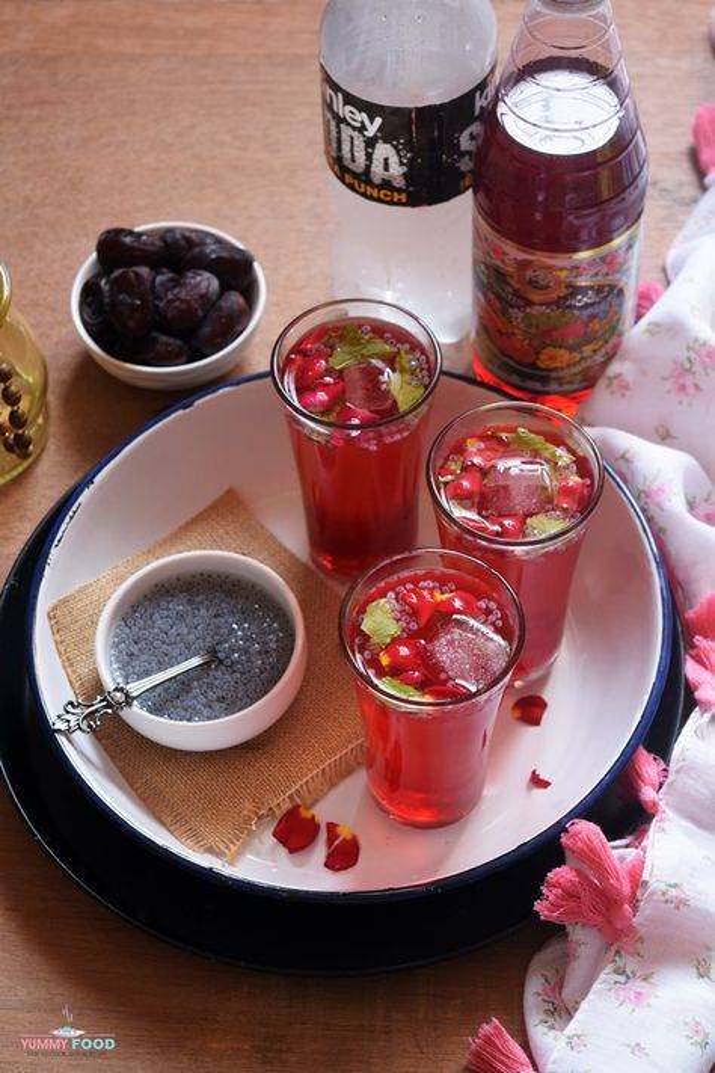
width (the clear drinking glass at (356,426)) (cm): 6.0
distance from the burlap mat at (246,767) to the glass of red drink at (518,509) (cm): 16.0
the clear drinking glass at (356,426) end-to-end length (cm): 11.9
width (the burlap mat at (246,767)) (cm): 12.9
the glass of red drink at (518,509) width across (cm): 7.2
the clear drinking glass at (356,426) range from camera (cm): 91.7
